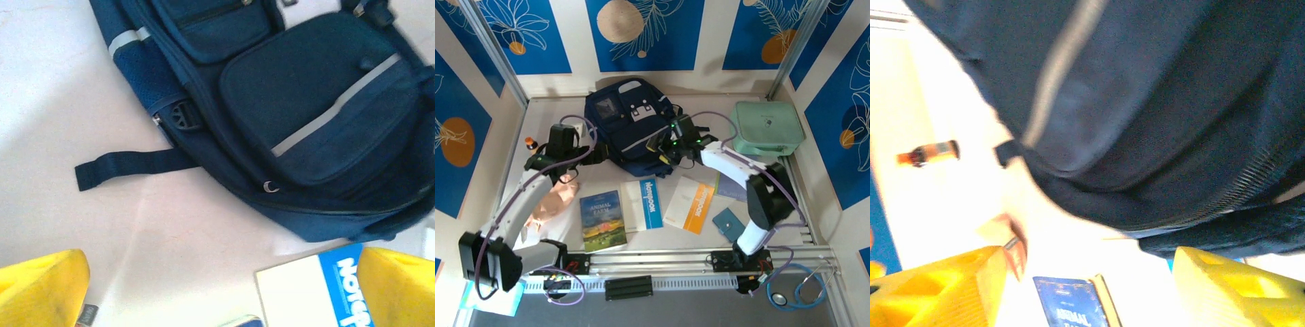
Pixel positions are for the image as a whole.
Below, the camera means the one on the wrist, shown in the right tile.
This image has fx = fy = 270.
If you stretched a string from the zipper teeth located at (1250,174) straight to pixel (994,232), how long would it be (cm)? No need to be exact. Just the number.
36

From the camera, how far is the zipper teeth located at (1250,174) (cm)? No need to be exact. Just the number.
11

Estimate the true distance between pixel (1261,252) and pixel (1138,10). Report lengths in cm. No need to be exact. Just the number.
13

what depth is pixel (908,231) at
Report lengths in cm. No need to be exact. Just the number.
57

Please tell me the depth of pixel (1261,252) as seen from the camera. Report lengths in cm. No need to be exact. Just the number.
12

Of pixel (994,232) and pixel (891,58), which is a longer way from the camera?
pixel (891,58)

